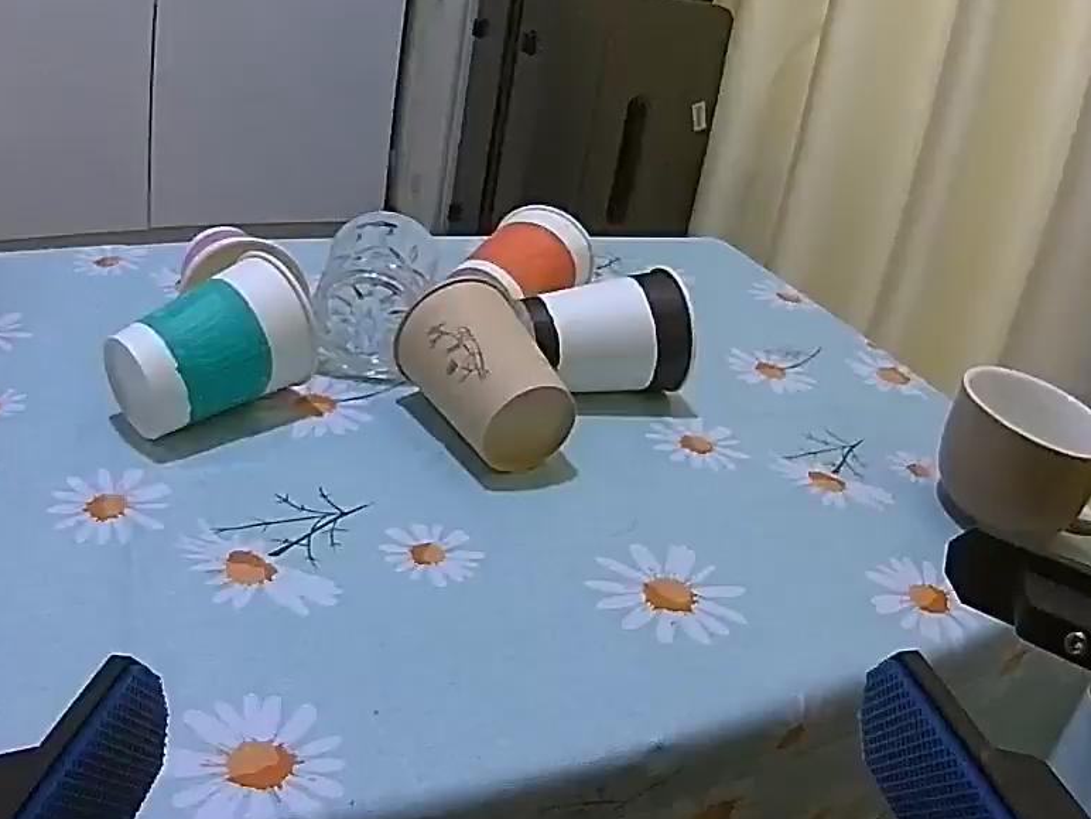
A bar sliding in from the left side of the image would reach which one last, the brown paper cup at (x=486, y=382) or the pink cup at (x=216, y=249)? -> the brown paper cup
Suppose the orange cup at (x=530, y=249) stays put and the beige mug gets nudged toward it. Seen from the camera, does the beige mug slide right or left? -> left
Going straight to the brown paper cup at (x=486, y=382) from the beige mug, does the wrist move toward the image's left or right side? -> left
